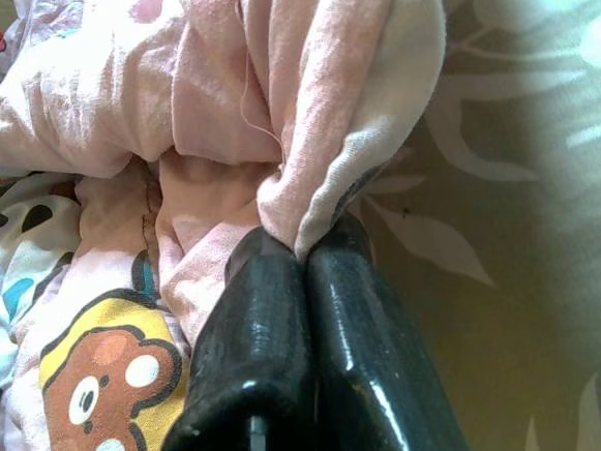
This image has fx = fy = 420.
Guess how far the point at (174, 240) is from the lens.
5.7 in from the camera.
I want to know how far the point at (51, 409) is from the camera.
Estimated at 4.7 in.
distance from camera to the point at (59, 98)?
The point at (59, 98) sits about 6.0 in away.
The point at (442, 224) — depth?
4.7 in from the camera.
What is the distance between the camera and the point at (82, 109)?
I'd estimate 5.6 in.
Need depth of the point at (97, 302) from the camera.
Estimated at 5.4 in.
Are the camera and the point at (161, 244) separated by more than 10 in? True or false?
false
